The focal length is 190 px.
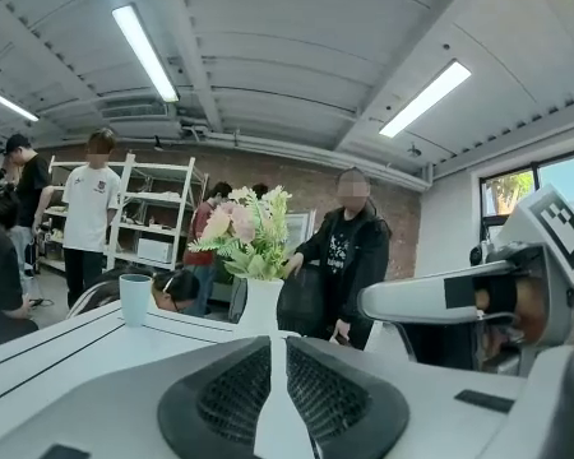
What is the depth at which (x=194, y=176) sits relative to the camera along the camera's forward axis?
2418 millimetres

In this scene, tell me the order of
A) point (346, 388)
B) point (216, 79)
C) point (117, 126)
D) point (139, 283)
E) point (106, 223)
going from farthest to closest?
point (117, 126), point (216, 79), point (106, 223), point (139, 283), point (346, 388)

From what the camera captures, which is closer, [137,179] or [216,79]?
[216,79]

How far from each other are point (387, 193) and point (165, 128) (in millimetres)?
3763

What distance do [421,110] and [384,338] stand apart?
2.731 metres

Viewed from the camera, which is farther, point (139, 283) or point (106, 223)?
point (106, 223)

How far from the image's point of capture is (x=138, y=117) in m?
2.184

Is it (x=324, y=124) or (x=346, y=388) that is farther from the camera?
(x=324, y=124)

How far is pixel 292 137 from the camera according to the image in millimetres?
2987

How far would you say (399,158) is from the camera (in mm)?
3006

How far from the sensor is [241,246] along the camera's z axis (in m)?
0.267

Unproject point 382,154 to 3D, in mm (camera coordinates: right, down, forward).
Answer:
(1606, -1267, 3020)

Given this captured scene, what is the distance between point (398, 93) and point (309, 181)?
1705 millimetres

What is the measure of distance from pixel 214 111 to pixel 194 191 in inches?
46.83

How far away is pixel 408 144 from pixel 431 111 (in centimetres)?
77.9

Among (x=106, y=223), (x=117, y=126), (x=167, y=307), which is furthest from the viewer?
(x=117, y=126)

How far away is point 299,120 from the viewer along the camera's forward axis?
255.6 cm

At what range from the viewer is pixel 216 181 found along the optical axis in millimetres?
2785

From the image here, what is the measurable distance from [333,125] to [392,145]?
3.270 feet

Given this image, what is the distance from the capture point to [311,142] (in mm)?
3056

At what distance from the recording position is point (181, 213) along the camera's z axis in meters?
2.069

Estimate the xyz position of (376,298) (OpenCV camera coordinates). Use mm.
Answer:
(62, 47, 121)

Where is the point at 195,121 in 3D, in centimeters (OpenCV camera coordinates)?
(-129.8, -158.7, 244.8)
